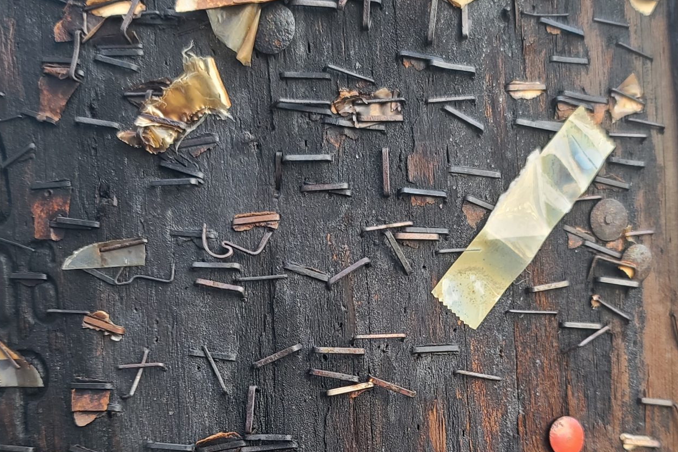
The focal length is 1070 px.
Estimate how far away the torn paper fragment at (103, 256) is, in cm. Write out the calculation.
Opposite edges: (65, 258), (145, 251)
Real size: about 2.0 cm
Apparent size = sqrt((145 - 65)^2 + (258 - 251)^2) = 80 px
Depth = focal length * real size / apparent size = 1070 * 2.0 / 80 = 26.8 cm
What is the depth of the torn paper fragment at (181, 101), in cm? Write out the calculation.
Opposite edges: (211, 57), (138, 147)
Real size: about 2.9 cm
Apparent size = sqrt((211 - 138)^2 + (147 - 57)^2) = 116 px
Depth = focal length * real size / apparent size = 1070 * 2.9 / 116 = 26.8 cm
